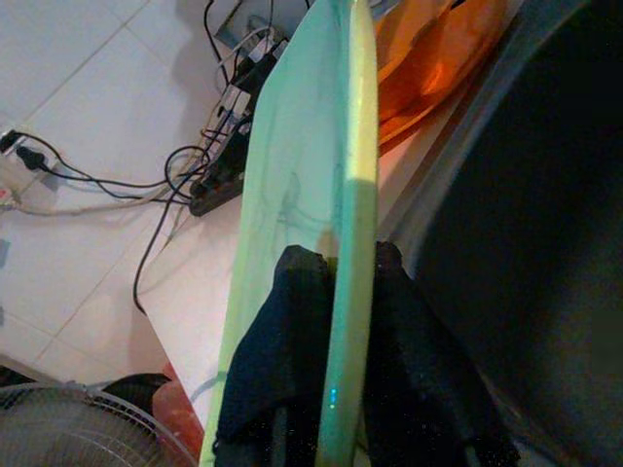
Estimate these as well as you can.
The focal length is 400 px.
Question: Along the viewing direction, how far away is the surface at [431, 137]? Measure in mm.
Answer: About 336 mm

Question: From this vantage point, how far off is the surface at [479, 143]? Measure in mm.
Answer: About 300 mm

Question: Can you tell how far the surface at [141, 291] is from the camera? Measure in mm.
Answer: About 717 mm

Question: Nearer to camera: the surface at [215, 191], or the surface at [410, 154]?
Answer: The surface at [410, 154]

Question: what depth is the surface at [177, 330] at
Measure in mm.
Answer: About 490 mm

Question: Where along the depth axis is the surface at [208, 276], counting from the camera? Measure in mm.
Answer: About 533 mm

